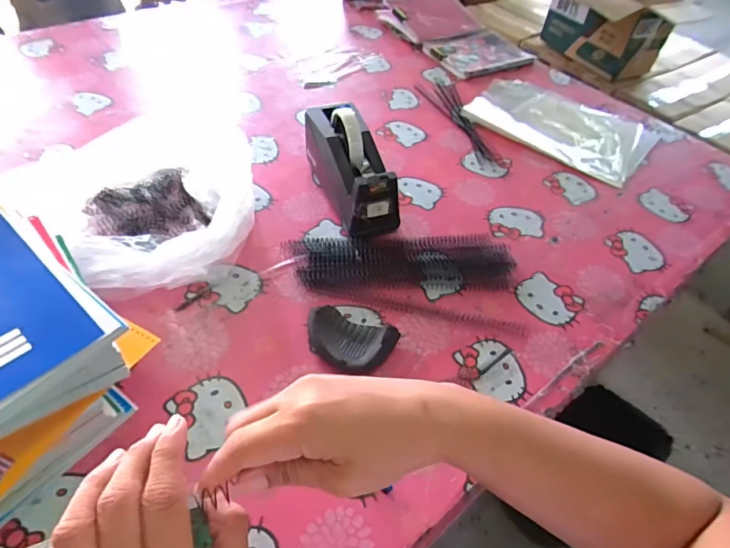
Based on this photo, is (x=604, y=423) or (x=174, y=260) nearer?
(x=174, y=260)

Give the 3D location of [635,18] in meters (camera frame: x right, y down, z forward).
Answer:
(1.025, -0.968, 1.738)

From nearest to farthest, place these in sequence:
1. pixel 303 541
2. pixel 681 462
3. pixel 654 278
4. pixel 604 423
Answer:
1. pixel 303 541
2. pixel 654 278
3. pixel 604 423
4. pixel 681 462

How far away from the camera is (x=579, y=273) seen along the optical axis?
0.623 meters

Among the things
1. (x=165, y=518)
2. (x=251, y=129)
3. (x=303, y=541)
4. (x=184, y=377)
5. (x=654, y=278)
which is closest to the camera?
(x=165, y=518)

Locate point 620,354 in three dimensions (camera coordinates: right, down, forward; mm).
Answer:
(750, 236, 1334)

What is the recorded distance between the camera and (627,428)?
105.9cm

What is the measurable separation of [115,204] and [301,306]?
1.006 feet

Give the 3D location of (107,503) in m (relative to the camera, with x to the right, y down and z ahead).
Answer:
(-0.118, 0.105, 0.213)

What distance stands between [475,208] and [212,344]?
16.69 inches

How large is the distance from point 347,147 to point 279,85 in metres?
0.371

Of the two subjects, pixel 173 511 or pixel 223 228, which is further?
pixel 223 228

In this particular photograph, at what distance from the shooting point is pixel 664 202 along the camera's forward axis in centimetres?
71.0

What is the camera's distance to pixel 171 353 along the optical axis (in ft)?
1.674

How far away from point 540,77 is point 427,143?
39.5 centimetres

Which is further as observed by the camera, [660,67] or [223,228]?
[660,67]

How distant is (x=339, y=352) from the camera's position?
50.0 cm

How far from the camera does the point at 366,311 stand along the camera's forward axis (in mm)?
563

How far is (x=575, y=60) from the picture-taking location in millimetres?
1970

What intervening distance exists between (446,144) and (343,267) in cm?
34.3

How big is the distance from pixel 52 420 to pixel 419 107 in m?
0.764

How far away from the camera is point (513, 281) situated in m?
0.598

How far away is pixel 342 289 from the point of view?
58.3cm
